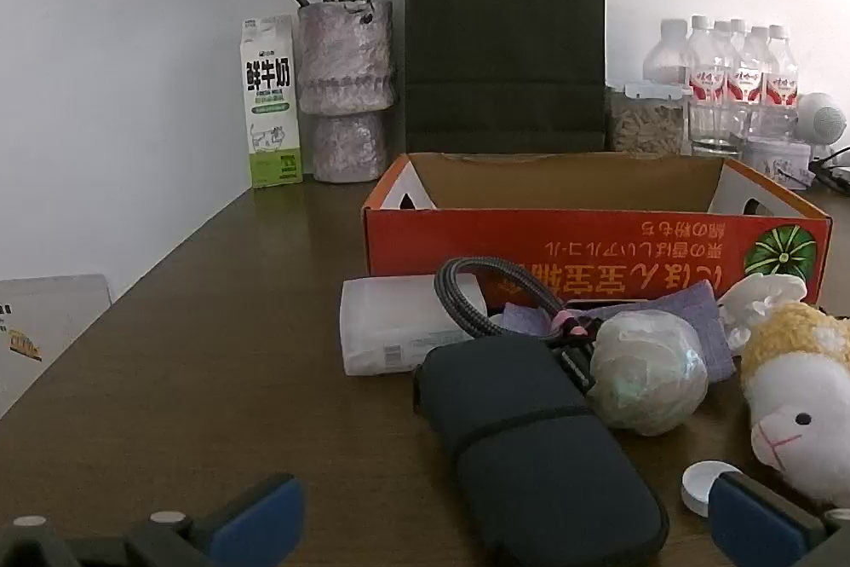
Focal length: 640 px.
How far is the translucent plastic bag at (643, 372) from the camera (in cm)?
31.2
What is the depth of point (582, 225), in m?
0.410
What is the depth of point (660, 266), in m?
0.426
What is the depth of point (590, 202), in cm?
63.6
